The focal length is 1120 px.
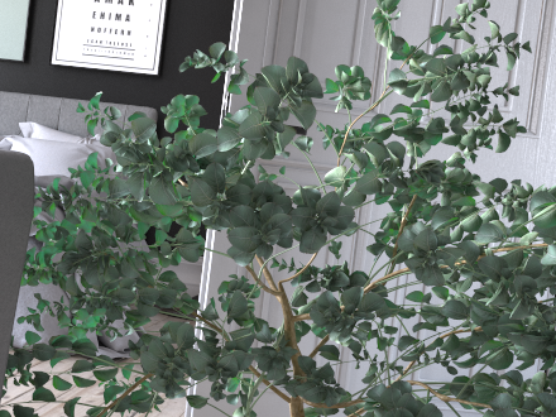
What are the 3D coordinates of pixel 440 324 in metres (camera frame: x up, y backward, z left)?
(-0.15, -1.43, -0.20)

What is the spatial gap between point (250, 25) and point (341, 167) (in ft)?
6.93

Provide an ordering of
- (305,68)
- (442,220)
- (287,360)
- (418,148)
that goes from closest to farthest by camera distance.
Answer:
(305,68) < (442,220) < (287,360) < (418,148)

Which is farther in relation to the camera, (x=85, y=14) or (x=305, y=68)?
(x=85, y=14)

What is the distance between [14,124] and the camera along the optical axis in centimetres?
764

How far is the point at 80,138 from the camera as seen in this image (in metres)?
7.44

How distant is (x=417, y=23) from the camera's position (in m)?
3.41

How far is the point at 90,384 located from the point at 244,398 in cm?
34

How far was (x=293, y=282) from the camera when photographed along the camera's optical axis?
1.58 m

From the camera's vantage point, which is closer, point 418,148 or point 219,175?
point 219,175

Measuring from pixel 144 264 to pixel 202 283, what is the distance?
212 cm

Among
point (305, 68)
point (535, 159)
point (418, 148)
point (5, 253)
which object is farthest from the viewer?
point (535, 159)

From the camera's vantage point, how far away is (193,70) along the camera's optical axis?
304 inches

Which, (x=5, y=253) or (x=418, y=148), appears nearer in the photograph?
(x=5, y=253)

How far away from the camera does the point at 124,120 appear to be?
758cm

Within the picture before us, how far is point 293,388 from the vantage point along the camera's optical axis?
1.57 metres

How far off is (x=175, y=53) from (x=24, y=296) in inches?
129

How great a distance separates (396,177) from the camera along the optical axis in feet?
3.96

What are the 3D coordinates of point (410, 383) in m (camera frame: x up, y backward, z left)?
(-0.22, -1.42, -0.16)

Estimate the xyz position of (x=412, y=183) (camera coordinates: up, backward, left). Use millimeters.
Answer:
(35, -1655, -194)

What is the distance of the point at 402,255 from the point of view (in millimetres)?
1780

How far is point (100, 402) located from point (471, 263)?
278 centimetres

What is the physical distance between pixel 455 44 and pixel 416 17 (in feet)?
0.50
